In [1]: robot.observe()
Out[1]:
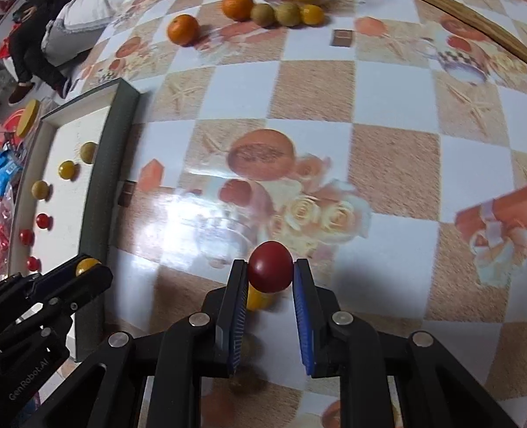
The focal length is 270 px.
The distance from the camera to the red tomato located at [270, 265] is 4.6 inches.
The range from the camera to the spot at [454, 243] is 5.5 inches.
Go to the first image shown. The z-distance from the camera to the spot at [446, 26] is 6.5 inches.
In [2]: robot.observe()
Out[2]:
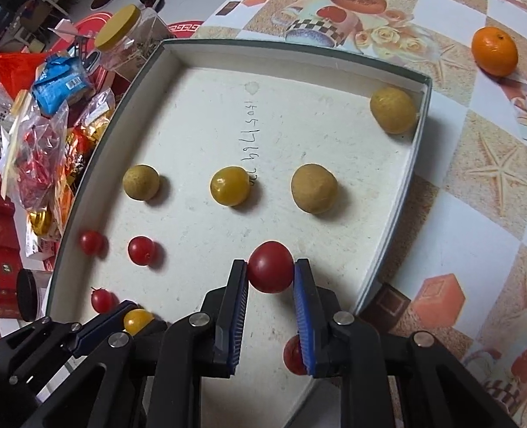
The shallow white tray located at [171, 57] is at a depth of 7.7 inches.
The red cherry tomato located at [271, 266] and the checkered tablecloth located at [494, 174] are 5.6 inches apart.
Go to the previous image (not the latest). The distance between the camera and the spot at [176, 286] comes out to 7.7 inches.
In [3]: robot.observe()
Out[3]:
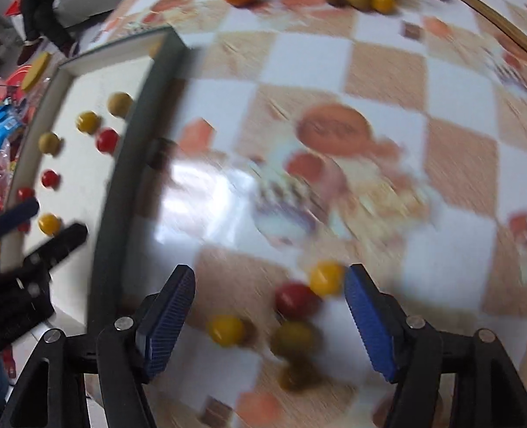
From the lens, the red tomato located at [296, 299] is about 5.6 inches away.
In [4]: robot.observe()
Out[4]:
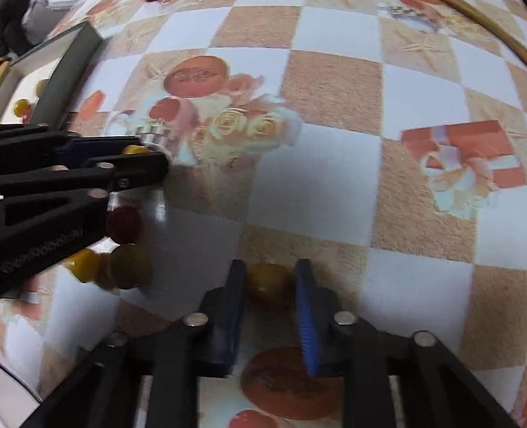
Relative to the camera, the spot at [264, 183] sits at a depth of 5.7 inches.
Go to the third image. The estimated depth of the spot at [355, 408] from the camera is 5.3 inches.
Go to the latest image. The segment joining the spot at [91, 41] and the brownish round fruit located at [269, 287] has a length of 12.1 inches.
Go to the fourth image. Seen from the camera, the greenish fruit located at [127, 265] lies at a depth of 4.9 inches.
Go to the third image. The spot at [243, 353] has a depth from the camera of 6.3 inches.
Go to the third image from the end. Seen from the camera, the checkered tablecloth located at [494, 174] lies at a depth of 4.6 inches.
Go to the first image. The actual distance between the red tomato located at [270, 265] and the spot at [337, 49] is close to 7.6 inches.
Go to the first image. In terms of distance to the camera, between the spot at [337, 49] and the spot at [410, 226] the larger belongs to the spot at [337, 49].
